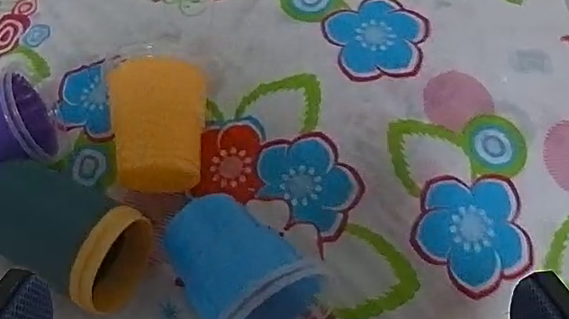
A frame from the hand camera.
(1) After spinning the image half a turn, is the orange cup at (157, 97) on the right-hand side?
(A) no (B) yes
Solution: (B)
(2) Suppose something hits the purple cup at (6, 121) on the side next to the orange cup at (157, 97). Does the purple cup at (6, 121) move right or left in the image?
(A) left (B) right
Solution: (A)
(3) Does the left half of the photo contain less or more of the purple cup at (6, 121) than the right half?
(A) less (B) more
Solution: (B)
